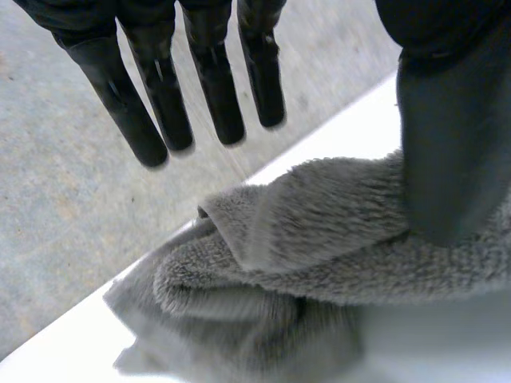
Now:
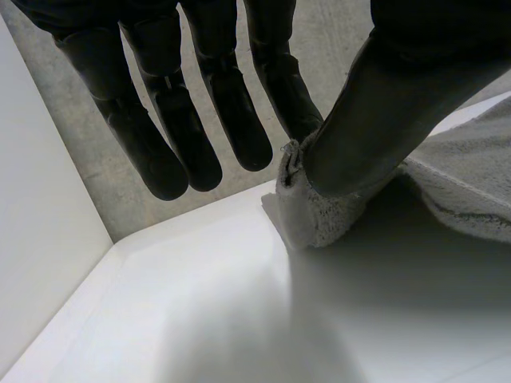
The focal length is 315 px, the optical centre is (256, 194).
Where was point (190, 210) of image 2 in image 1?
[77, 303]
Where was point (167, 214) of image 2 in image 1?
[49, 317]
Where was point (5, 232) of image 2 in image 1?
out of view
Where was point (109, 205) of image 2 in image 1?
out of view
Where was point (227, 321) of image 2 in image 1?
out of view
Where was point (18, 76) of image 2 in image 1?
out of view
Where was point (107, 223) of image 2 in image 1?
out of view
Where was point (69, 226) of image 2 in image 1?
out of view
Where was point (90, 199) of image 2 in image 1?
out of view
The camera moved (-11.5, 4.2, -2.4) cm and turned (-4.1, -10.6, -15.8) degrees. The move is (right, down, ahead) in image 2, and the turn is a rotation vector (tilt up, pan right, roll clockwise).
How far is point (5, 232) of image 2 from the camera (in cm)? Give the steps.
Match in image 1: out of view, so can't triangulate
Depth by eye ≈ 36.4 cm
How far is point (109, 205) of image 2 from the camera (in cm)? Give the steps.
Match in image 1: out of view, so can't triangulate
Depth by eye ≈ 63.1 cm
